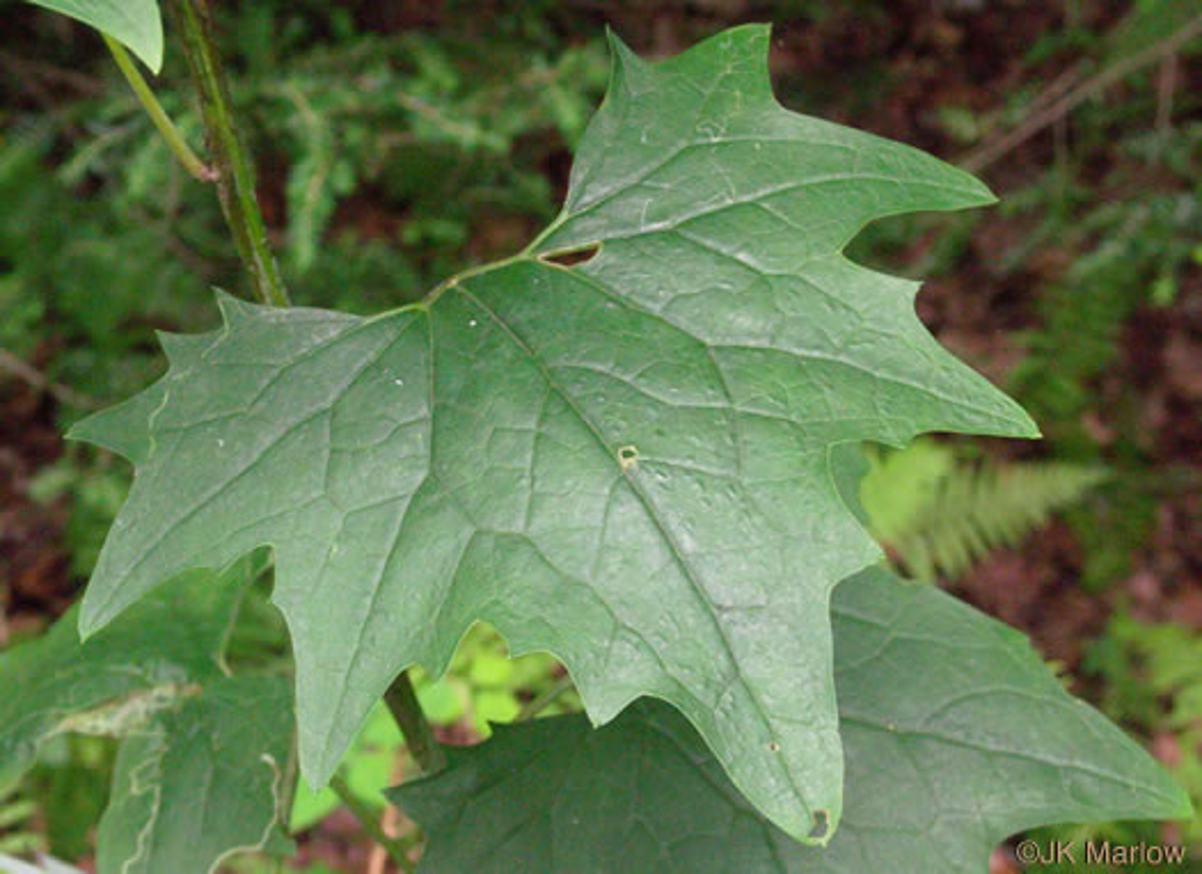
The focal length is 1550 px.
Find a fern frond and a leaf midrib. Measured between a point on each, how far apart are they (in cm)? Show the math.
Fern frond: pixel (962, 504), depth ≈ 76.5 cm
Leaf midrib: pixel (651, 515), depth ≈ 25.0 cm
Offset across the image ≈ 17.2 cm
Depth offset = 76.5 - 25.0 = 51.5 cm
Distance = sqrt(offset across the image^2 + depth offset^2) = sqrt(17.2^2 + 51.5^2) = 54.3 cm
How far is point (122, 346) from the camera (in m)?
0.781
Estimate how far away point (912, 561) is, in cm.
73.8
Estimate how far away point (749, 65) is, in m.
0.286
